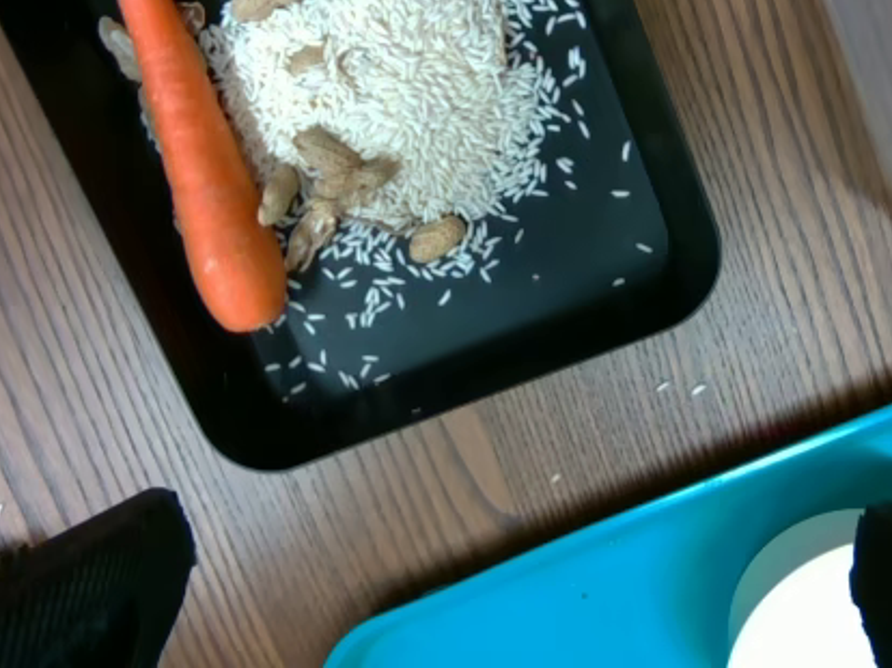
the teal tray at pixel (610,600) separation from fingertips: 22cm
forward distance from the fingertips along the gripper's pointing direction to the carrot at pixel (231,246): 15cm
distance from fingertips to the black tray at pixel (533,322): 17cm
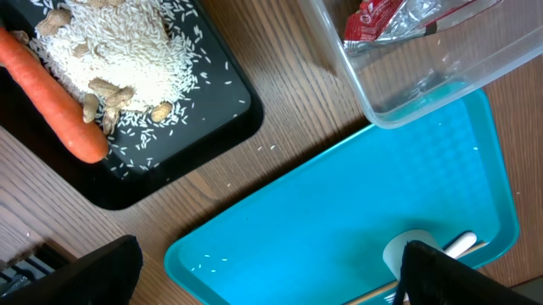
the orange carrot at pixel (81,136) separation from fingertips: 22cm
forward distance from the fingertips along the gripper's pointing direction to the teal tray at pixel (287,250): 20cm
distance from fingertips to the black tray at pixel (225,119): 20cm
